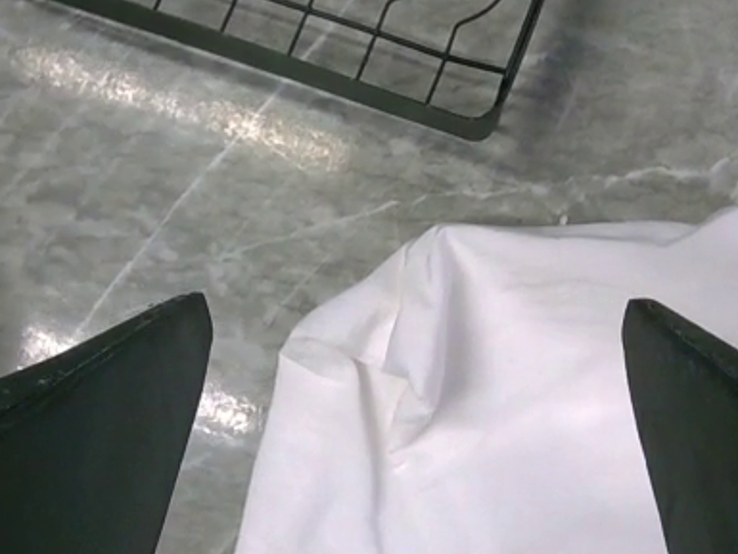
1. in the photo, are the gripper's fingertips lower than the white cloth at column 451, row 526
No.
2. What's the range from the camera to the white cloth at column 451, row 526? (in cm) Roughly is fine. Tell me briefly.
Approximately 35 cm.
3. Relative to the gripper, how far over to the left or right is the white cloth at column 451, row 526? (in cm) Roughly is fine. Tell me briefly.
I'd say 1 cm right.
